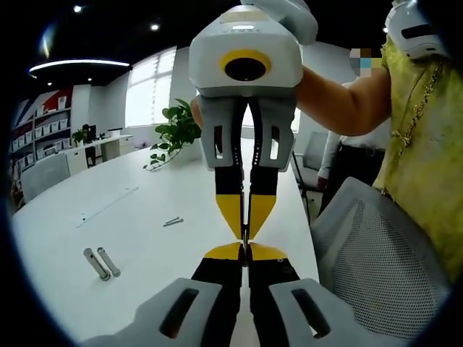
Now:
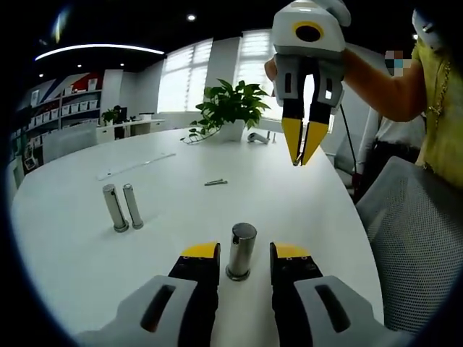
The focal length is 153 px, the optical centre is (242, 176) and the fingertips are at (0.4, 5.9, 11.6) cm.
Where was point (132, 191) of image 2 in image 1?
[104, 252]
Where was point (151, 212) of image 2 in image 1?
[124, 260]
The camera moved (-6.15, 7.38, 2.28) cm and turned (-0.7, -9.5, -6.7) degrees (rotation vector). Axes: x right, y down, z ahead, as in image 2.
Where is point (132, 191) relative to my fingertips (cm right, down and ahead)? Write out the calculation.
Match in image 1: (104, 252)
Lens distortion: too large to triangulate
Estimated depth: about 15.3 cm
Right of the camera: about -13.7 cm
Down from the camera: about 1.8 cm
Offset = (right, down, depth) - fingertips = (-13.7, 1.8, 15.3) - (0.4, 5.9, 11.6) = (-14.1, -4.1, 3.7) cm
Between the fingers? no
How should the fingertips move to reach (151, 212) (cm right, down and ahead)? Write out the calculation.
Match in image 1: (124, 260)
Lens distortion: too large to triangulate
Estimated depth: about 20.6 cm
Right of the camera: about -14.4 cm
Down from the camera: about 5.8 cm
Offset = (right, down, depth) - fingertips = (-14.4, 5.8, 20.6) - (0.4, 5.9, 11.6) = (-14.8, -0.1, 9.0) cm
Between the fingers? no
